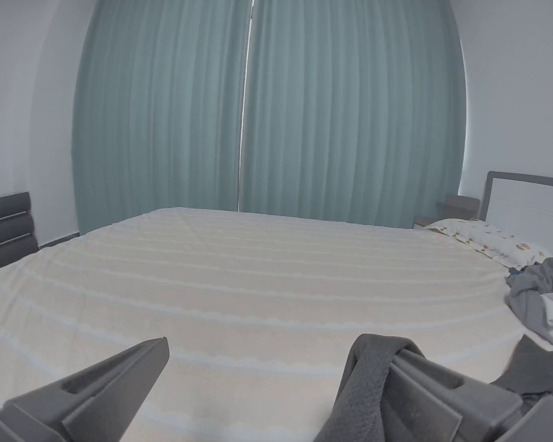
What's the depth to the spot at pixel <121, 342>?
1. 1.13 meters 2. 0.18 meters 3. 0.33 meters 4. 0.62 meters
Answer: 2
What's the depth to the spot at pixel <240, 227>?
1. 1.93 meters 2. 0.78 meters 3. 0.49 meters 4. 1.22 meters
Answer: 2
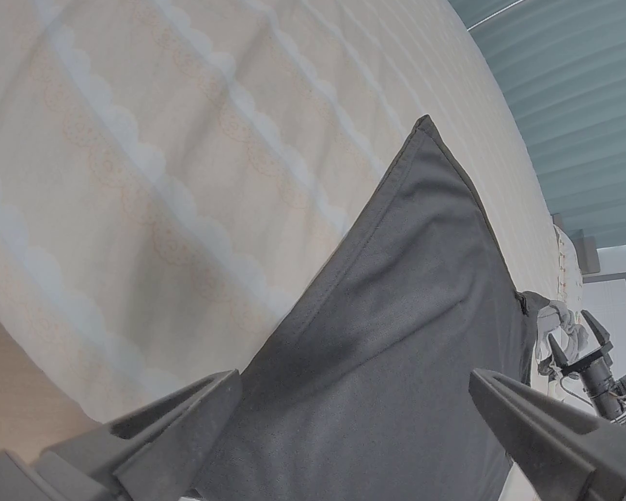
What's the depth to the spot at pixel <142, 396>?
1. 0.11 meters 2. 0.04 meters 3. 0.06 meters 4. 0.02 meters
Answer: 1
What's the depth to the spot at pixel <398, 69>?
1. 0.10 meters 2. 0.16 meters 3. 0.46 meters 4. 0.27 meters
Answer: 4
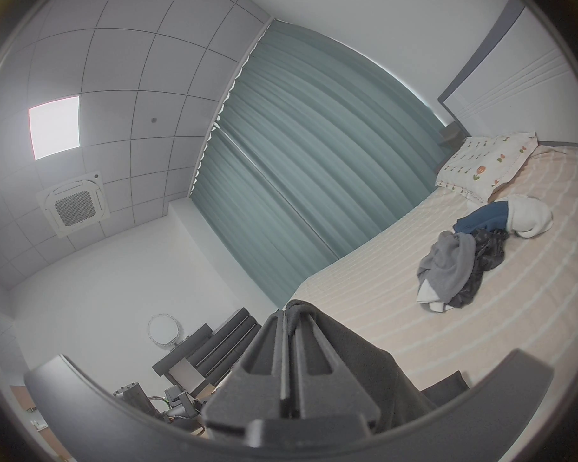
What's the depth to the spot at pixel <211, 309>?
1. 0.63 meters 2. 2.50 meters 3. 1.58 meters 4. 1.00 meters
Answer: 2
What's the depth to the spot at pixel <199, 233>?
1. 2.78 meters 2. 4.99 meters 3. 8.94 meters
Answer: 1
